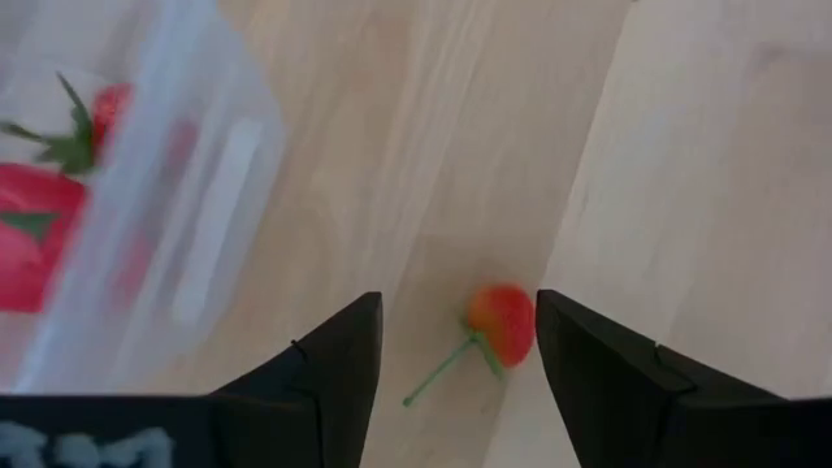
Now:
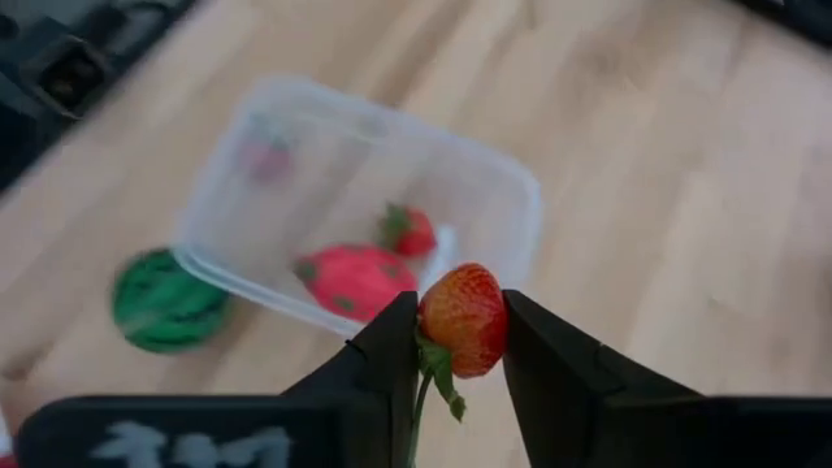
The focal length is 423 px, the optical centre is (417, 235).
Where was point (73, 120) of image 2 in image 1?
out of view
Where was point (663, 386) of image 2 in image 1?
on the gripper
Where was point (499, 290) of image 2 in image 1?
on the gripper
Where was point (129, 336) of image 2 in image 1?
out of view
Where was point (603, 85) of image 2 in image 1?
out of view
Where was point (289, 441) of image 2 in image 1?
on the gripper
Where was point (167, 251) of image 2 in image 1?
out of view
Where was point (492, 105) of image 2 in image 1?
out of view
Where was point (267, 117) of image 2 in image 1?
out of view
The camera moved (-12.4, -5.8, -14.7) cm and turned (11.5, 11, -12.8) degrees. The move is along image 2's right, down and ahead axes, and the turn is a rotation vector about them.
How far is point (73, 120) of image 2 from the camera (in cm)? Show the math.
Same point in image 1: out of view, so can't triangulate
Depth: about 29.3 cm
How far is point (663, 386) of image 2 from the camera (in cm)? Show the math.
Same point in image 1: it moves with the camera, so can't triangulate
Depth: about 6.0 cm
